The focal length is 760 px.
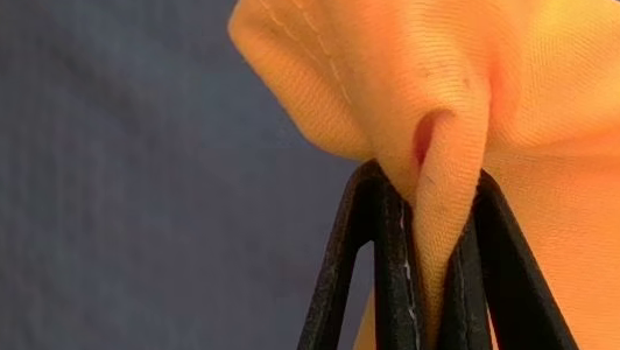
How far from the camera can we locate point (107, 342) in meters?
0.205

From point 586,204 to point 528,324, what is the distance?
107mm

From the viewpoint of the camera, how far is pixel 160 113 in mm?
222

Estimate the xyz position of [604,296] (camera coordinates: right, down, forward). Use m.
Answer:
(0.075, 0.031, 0.189)

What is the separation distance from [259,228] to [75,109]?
67 mm

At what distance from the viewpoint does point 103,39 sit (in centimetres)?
23.1

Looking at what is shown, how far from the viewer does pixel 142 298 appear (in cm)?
20.7

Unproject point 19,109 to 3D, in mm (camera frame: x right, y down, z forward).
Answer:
(-88, -20, 236)

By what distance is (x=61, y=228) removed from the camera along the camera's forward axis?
21.8 cm

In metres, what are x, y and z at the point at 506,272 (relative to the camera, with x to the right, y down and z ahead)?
(0.027, 0.014, 0.104)

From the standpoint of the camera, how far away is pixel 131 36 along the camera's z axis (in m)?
0.230

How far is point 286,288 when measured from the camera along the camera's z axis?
205mm

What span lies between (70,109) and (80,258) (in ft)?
0.149

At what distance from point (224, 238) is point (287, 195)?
0.069ft

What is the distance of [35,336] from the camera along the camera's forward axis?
0.692ft

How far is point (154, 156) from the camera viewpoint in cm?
21.9
